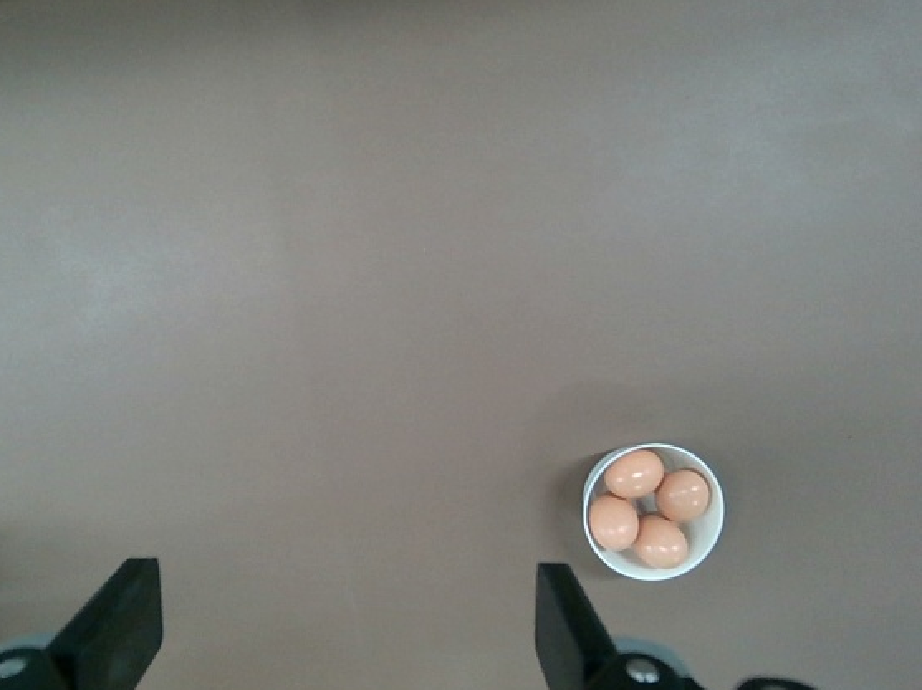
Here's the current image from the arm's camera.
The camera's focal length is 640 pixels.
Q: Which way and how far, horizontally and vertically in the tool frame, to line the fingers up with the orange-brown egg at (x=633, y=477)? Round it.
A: Right 0.21 m / down 0.10 m
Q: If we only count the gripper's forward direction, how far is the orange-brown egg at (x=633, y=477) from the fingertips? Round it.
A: Around 0.36 m
